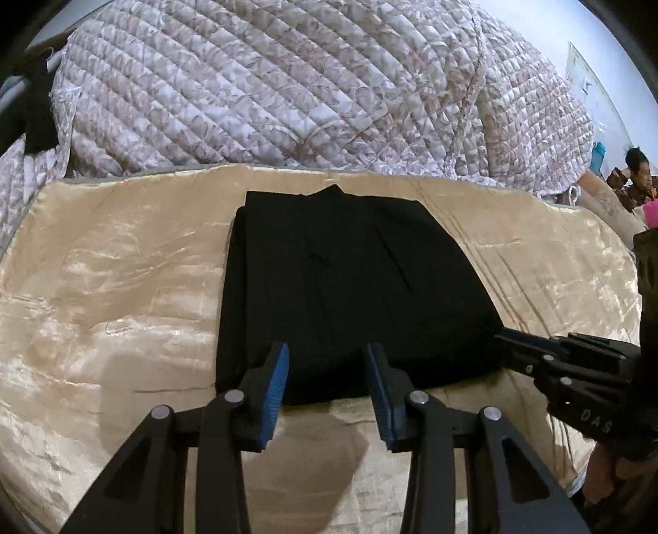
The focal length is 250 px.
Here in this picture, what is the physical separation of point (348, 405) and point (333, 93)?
406mm

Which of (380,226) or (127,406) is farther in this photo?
(380,226)

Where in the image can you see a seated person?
[635, 173]

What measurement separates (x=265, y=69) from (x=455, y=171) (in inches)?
16.73

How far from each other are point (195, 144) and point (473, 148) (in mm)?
531

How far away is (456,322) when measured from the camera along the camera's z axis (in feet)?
0.508

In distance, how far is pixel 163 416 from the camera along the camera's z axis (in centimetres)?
6.1

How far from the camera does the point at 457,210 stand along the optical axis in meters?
0.315

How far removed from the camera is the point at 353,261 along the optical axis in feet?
0.612

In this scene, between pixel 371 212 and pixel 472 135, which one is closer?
pixel 371 212

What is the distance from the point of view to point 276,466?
110 mm

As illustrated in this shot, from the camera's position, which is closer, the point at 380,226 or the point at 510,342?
the point at 510,342

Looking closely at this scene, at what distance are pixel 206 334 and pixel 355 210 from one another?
168mm

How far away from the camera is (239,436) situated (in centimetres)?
6.2

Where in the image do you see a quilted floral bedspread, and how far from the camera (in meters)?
(288, 90), 0.311 meters

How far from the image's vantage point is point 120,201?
0.846 feet

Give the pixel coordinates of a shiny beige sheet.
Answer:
[115,296]

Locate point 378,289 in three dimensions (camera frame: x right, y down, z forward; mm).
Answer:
(37, 5, 171)

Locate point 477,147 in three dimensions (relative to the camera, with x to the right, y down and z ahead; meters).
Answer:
(0.323, -0.285, 0.409)

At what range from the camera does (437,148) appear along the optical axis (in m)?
0.416
